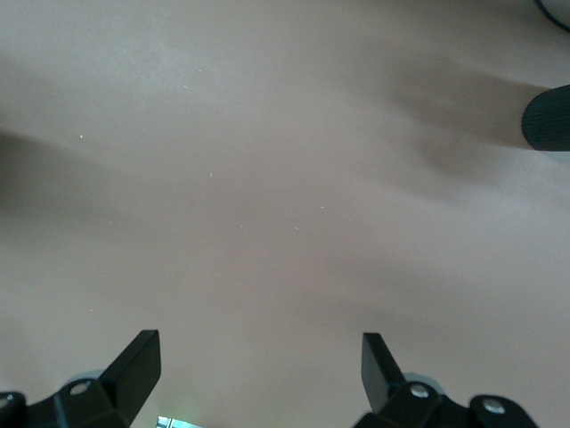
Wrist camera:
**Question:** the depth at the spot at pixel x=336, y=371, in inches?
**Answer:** The camera is 25.2 in from the spot at pixel x=336, y=371.

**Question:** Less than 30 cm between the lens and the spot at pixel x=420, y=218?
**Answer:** no

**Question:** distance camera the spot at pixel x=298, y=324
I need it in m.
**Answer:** It's about 0.622 m away.

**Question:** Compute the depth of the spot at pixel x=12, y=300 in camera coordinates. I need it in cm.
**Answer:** Estimated at 62.4 cm.

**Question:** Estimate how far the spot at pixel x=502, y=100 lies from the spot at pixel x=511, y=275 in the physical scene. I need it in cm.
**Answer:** Looks like 29.7 cm.

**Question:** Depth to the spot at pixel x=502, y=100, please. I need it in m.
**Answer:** Close to 0.545 m.

